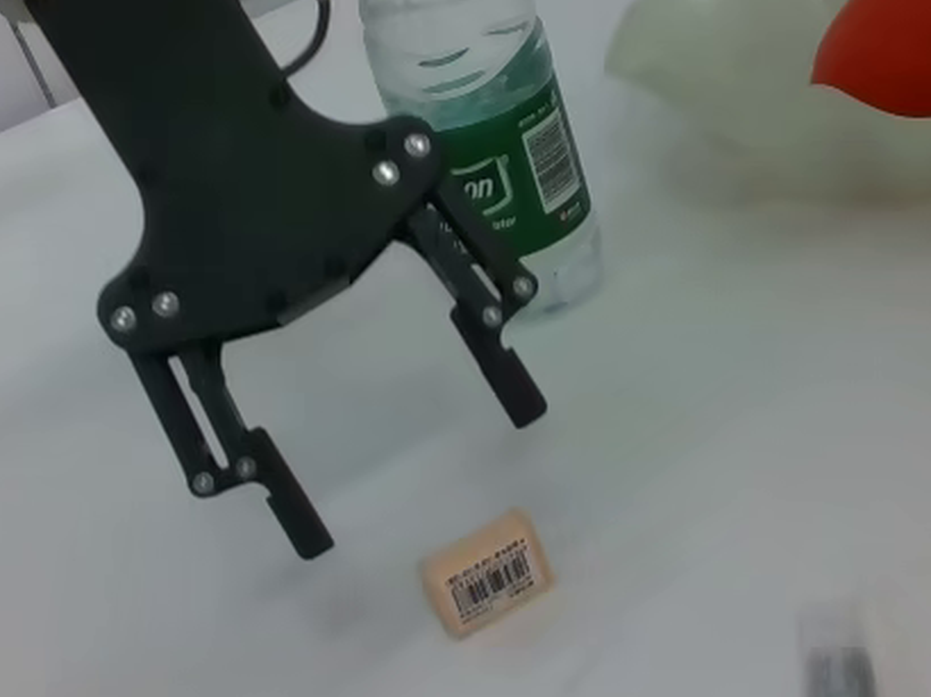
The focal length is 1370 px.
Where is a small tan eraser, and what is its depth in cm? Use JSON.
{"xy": [491, 570], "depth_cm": 36.6}
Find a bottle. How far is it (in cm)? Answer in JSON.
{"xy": [455, 42], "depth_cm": 44.5}
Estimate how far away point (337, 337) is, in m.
0.528
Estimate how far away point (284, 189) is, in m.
0.313
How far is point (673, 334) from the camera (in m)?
0.464
